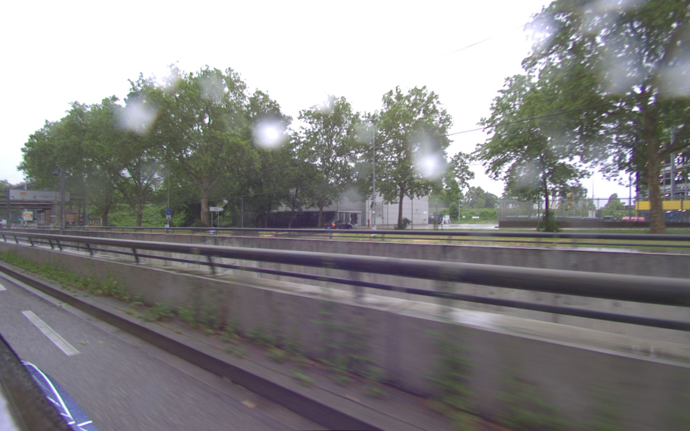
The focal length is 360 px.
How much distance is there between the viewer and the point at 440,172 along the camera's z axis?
3410 centimetres

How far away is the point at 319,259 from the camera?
544 inches

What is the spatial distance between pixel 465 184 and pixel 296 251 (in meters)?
32.1

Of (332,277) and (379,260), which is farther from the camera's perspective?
(332,277)

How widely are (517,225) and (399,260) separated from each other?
39988 mm

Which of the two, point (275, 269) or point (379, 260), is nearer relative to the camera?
point (379, 260)

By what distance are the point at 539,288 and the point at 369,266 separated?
17.1 ft

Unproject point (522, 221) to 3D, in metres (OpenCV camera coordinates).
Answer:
(23.46, 0.83, 45.93)

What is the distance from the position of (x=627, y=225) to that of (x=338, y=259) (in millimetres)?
40400

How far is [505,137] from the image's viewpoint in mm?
31918

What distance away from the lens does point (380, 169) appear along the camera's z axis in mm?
44412

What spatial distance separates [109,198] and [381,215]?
50.1 metres

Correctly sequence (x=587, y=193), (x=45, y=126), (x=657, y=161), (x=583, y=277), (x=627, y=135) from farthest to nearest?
(x=45, y=126) > (x=587, y=193) > (x=627, y=135) > (x=657, y=161) > (x=583, y=277)

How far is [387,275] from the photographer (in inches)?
469

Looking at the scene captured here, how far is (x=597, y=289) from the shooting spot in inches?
327

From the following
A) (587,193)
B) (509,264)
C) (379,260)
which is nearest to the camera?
(509,264)

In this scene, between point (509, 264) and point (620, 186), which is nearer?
point (509, 264)

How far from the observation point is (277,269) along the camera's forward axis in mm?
15367

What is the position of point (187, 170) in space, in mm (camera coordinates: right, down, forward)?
(-17802, -5036, 41958)

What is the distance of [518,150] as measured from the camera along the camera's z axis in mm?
35874

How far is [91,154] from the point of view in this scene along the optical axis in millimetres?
51028

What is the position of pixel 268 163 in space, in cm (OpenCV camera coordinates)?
(-809, -561, 4092)

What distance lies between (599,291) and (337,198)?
38909 millimetres
